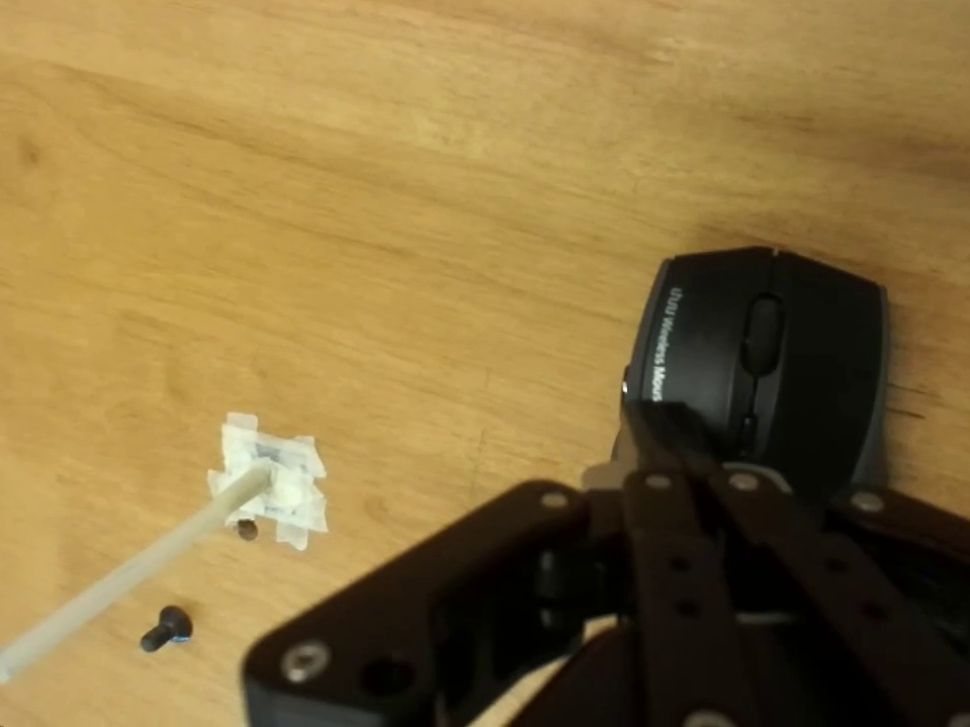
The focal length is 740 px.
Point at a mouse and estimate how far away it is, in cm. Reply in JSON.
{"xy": [812, 354], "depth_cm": 17.4}
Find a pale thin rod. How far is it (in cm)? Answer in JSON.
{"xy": [130, 575], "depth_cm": 21.0}
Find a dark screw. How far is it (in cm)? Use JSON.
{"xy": [167, 628], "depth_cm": 29.1}
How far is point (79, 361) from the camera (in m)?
0.282
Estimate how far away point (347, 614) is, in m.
0.093
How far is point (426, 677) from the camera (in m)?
0.086
